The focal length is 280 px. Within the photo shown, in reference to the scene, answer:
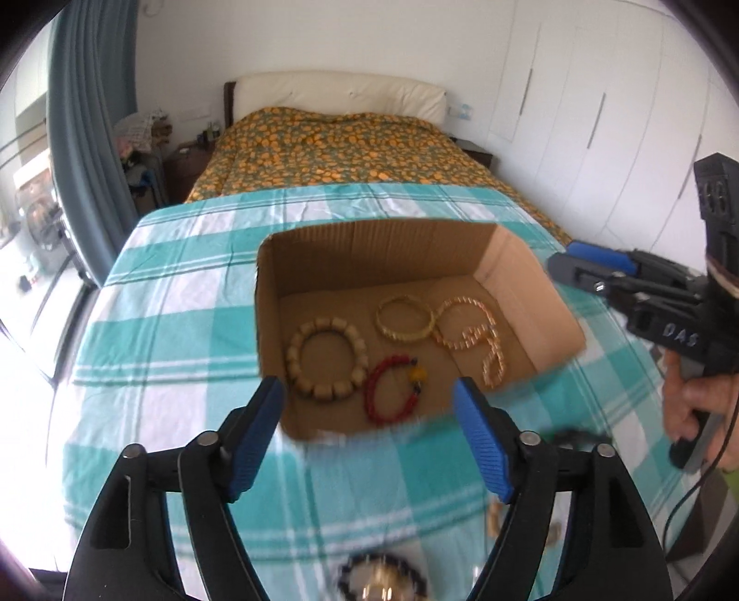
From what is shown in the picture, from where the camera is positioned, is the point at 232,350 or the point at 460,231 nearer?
the point at 232,350

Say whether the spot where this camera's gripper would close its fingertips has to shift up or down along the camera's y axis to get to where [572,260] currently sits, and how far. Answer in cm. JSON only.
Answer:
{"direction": "up", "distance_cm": 6.1}

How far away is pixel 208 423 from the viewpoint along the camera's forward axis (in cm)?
21.5

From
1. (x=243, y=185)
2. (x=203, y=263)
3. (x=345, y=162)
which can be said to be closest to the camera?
(x=203, y=263)

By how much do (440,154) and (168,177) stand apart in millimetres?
1993

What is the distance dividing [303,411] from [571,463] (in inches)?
8.36

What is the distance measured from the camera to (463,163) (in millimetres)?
1629

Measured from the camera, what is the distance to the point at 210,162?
1369mm

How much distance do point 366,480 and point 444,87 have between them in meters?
2.677

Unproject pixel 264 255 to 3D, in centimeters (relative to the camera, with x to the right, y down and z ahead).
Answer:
(-9.5, -4.7, 25.0)

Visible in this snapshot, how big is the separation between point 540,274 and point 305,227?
259 millimetres

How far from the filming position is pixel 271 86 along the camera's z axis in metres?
1.462

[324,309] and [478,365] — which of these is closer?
[478,365]

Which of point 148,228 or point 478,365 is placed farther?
point 148,228

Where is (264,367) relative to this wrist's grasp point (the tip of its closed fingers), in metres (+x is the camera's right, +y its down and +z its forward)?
(-0.068, 0.006, 0.049)

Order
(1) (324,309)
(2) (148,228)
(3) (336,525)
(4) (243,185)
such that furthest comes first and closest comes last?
1. (4) (243,185)
2. (2) (148,228)
3. (1) (324,309)
4. (3) (336,525)

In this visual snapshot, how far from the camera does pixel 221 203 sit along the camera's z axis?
1.577 ft

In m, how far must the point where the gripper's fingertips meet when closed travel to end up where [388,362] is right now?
0.144

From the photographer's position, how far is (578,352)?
21.0 centimetres

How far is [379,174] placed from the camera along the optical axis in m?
1.332

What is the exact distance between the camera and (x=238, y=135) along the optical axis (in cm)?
145.6

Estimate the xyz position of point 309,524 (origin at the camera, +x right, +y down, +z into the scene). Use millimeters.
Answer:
(-45, 170, 172)

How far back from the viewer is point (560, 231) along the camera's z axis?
3.848 ft

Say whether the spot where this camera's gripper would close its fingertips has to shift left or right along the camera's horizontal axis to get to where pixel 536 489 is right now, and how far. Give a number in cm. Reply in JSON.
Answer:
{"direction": "right", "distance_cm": 4.5}

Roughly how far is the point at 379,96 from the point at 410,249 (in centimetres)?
202.7

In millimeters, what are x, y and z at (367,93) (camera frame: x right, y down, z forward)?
(3, -1549, 1661)

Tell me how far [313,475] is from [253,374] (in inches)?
4.43
